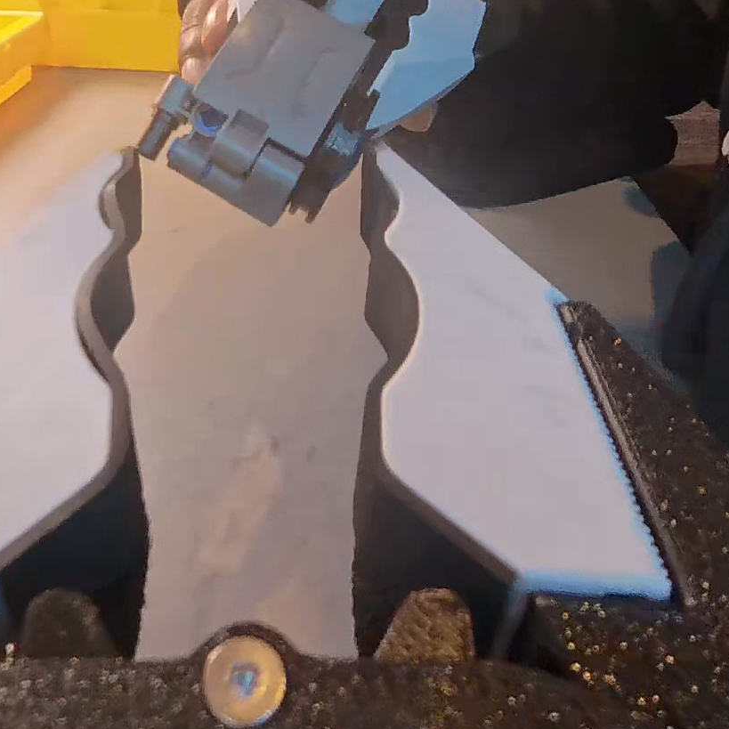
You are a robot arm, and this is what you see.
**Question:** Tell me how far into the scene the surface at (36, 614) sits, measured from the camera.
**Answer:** Approximately 2.4 in

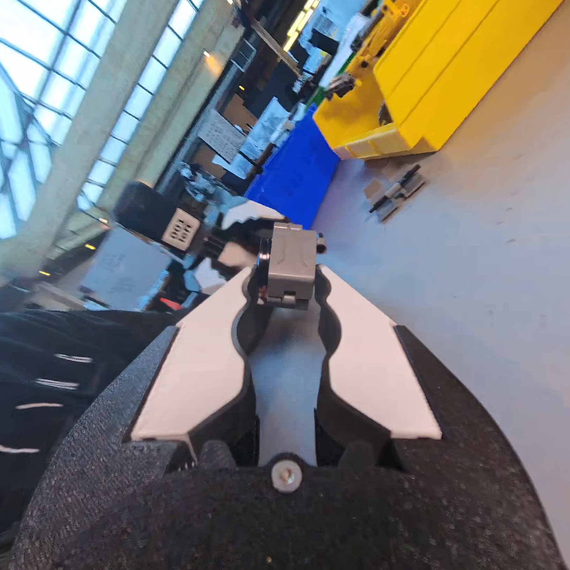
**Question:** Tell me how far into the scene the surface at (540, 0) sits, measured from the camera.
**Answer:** Approximately 9.7 in

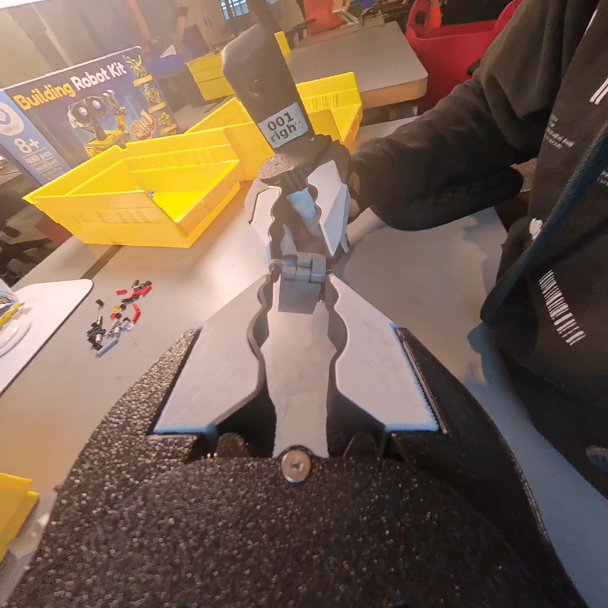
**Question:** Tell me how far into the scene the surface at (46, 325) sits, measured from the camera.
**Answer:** Approximately 13.8 in

